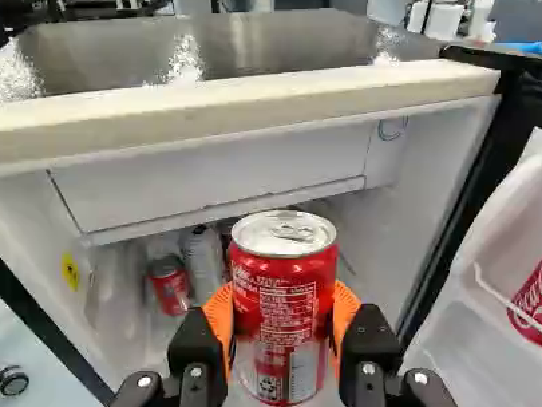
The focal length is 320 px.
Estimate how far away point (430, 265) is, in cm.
42.5
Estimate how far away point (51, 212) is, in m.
0.276
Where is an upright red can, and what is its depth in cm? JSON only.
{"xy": [280, 257], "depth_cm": 14.4}
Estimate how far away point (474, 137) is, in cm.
30.6
